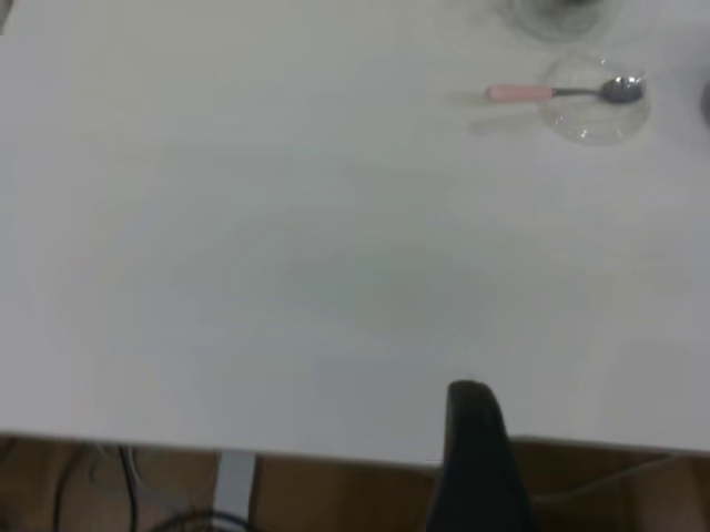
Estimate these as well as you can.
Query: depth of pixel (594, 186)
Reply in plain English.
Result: 20.9 inches.
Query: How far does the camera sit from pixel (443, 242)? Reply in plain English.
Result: I'd say 20.2 inches.
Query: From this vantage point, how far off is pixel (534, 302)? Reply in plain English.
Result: Around 19.4 inches.
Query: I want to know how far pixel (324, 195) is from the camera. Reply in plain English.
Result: It's roughly 20.8 inches from the lens.
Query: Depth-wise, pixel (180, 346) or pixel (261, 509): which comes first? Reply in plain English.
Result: The closer one is pixel (180, 346).
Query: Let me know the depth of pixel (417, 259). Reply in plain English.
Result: Maybe 20.0 inches.
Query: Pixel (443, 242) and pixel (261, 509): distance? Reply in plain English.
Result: Best guess: 34.3 inches.
